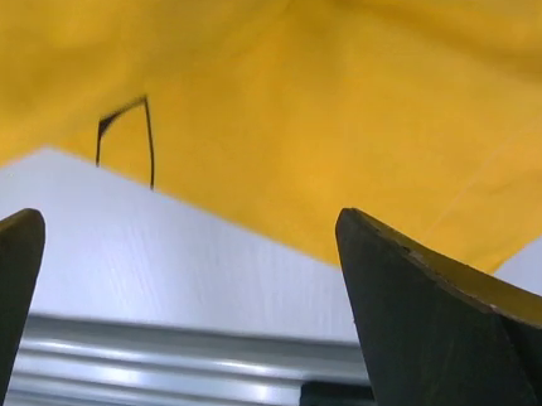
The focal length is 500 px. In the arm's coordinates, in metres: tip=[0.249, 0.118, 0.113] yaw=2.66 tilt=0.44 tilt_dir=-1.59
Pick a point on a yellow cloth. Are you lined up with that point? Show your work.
Yellow cloth: at (359, 23)
Where the gripper would land: (234, 95)
Offset right in the image ≈ 0.052 m
Offset up in the image ≈ 0.037 m
Image right, in the arm's axes = (cos(yaw), sin(yaw)) = (cos(2.66), sin(2.66)) = (-0.886, 0.463)
Image up, in the arm's axes = (-sin(yaw), cos(yaw)) = (-0.463, -0.886)
Move = offset right × image right + offset up × image up = 0.052 × (-0.886, 0.463) + 0.037 × (-0.463, -0.886) = (-0.063, -0.009) m
Target = tip + move = (0.249, 0.118) + (-0.063, -0.009) = (0.186, 0.109) m
Length of the move = √((-0.063)² + (-0.009)²) = 0.064 m
Lined up (within 0.02 m)? 0.064 ≥ 0.02, so no
